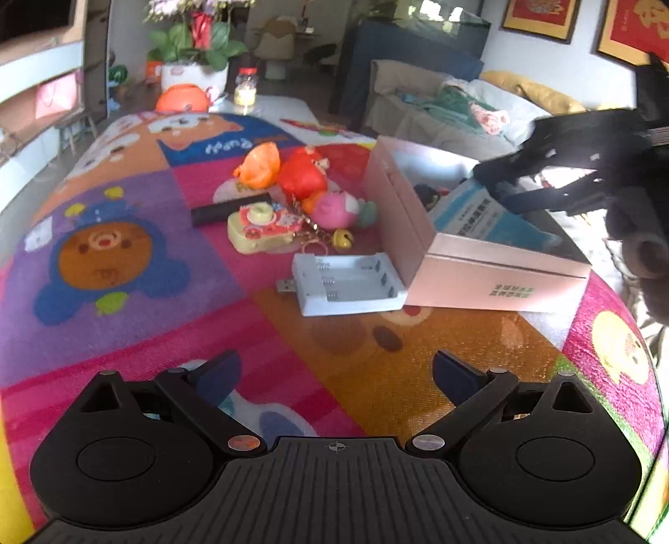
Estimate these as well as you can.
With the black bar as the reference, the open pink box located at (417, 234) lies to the right in the picture.
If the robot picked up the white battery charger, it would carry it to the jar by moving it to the left in the frame.
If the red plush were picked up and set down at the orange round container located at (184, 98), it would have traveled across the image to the left.
